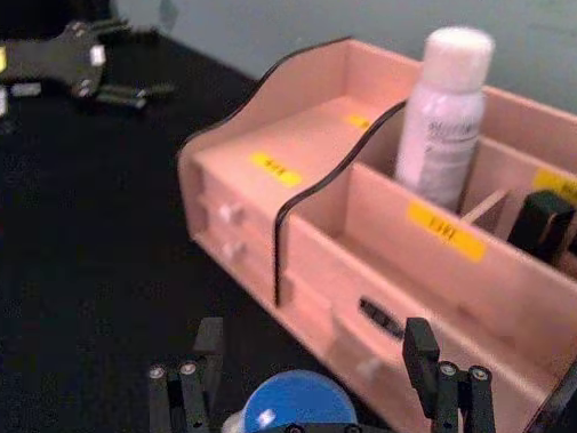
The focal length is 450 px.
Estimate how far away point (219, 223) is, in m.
0.361
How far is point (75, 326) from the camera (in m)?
0.316
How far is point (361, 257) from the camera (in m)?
0.313
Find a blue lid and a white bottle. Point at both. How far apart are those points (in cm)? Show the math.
Blue lid: at (298, 406), depth ≈ 21.6 cm
White bottle: at (447, 120), depth ≈ 25.1 cm
Difference in the image plane ≈ 16.6 cm
Depth difference = 25.1 - 21.6 = 3.5 cm
Straight-line distance = sqrt(difference in the image plane^2 + depth difference^2) = sqrt(16.6^2 + 3.5^2) = 17.0 cm
